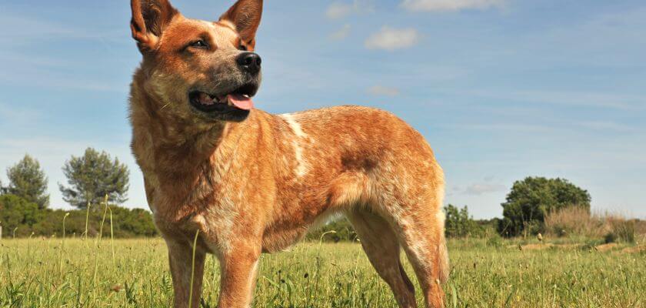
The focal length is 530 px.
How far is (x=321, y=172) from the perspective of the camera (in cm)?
488

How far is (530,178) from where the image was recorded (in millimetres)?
28547

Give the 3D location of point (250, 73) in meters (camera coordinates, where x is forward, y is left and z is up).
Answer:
(3.88, 0.53, 0.58)

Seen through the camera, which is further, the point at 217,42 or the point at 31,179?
the point at 31,179

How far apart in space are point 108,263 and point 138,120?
213 inches

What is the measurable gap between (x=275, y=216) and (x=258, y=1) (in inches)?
73.5

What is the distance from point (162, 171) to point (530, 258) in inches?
369

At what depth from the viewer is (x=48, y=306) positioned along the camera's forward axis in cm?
442

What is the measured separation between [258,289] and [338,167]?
6.31 feet

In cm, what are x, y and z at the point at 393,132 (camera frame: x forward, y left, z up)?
(529, -70, 22)

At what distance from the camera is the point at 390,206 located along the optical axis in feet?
16.8

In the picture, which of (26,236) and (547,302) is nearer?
(547,302)

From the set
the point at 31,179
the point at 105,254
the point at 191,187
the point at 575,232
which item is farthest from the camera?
the point at 31,179

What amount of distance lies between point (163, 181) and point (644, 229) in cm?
1924

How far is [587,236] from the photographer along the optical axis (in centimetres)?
1912

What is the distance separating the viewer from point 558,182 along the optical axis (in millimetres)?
29062

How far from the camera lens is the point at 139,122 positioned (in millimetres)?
4180

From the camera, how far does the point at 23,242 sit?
15703 millimetres

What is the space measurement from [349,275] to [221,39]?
12.9 ft

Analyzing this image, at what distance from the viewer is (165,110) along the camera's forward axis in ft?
13.3

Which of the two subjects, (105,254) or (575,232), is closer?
(105,254)

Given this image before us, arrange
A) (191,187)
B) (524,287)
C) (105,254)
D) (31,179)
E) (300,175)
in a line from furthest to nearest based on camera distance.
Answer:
(31,179), (105,254), (524,287), (300,175), (191,187)

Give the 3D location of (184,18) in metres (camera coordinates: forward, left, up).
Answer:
(4.31, 1.12, 1.09)
